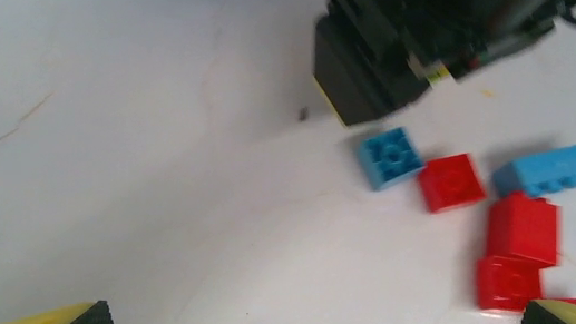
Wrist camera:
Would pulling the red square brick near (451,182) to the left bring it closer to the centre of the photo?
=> Yes
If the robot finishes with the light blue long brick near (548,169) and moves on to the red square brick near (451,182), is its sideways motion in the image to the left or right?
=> Left
